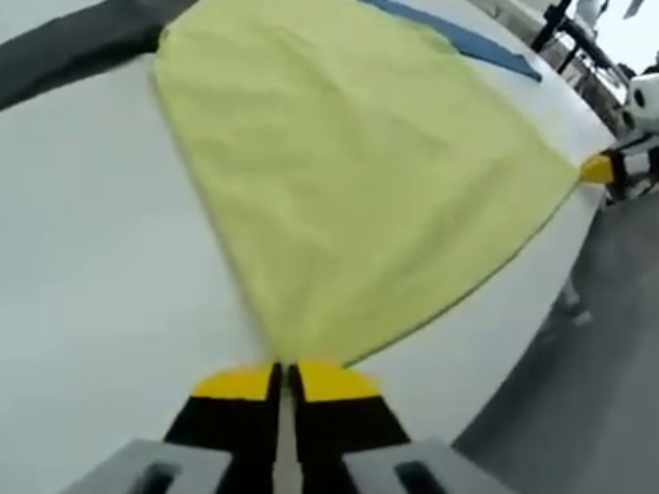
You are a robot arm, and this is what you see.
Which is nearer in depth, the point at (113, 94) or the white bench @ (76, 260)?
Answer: The white bench @ (76, 260), I think.
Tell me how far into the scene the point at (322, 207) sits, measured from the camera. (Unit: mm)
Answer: 176 millimeters.
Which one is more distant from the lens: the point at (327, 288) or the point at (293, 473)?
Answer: the point at (327, 288)
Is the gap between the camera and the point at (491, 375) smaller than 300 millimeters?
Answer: Yes.
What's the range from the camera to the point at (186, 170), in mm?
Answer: Estimated at 165 millimeters.
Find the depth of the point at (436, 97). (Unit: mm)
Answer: Maybe 281 millimeters.
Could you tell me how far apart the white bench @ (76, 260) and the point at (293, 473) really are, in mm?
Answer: 131 millimeters
